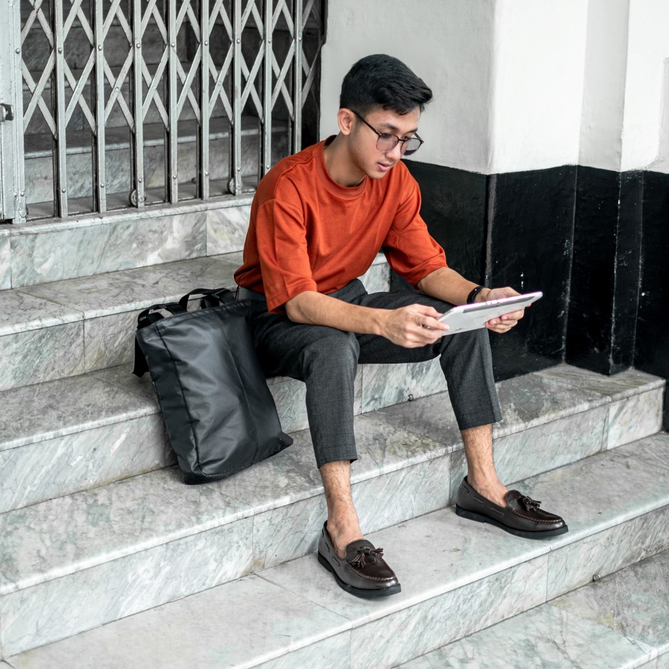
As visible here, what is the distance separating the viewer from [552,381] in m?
4.26

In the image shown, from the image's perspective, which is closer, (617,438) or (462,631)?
(462,631)

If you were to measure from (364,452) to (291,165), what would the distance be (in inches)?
36.9

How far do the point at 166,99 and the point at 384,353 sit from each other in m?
1.43

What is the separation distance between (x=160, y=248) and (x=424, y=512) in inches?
55.4

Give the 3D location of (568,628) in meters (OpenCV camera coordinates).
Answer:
(0.71, 0.88, 3.27)

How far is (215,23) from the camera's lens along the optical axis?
5176mm

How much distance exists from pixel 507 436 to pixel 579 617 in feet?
2.20

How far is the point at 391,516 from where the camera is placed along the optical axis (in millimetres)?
3438

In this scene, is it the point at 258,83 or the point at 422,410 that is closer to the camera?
the point at 422,410

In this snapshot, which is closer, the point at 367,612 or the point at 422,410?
the point at 367,612

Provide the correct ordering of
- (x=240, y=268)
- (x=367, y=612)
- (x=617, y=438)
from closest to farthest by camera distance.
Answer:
(x=367, y=612)
(x=240, y=268)
(x=617, y=438)

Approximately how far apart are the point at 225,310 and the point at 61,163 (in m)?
1.05

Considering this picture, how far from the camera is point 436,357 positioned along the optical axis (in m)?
3.56

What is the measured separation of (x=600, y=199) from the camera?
418cm

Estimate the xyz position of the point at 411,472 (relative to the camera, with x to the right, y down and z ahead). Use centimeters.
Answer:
(24, 44, 346)

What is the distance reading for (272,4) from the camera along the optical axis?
4.46 meters

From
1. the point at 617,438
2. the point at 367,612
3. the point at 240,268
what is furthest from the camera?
the point at 617,438

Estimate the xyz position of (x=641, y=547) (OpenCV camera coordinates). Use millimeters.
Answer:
(1059, 734, 3744)

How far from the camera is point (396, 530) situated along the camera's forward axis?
341cm

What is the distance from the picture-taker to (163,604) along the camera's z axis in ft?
9.61

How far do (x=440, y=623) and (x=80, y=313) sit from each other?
4.79 feet

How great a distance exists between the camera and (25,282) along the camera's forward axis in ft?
12.2
